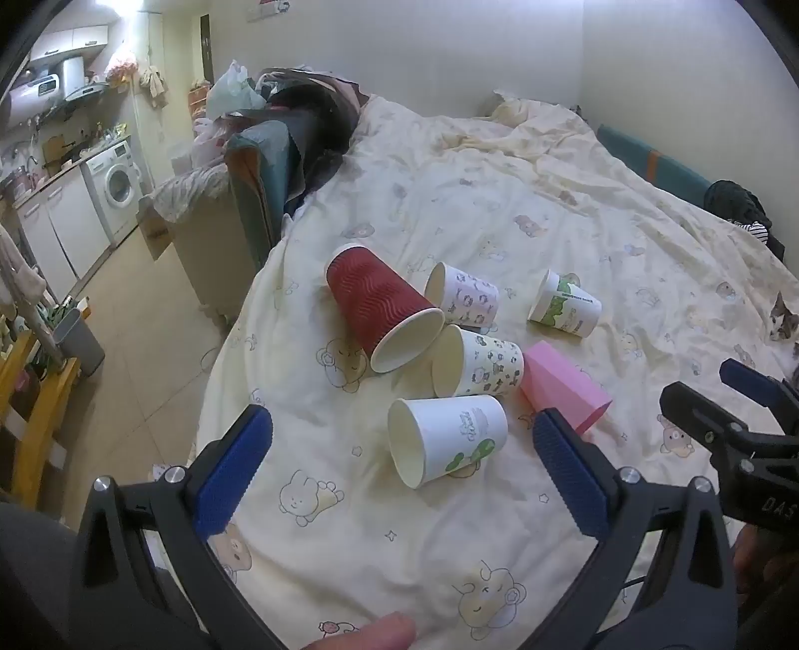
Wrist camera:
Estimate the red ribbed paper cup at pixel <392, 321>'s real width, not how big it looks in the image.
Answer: I'd say 7.1 cm.
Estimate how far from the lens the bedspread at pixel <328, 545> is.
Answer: 17.3 cm, roughly.
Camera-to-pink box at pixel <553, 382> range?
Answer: 25.4 cm.
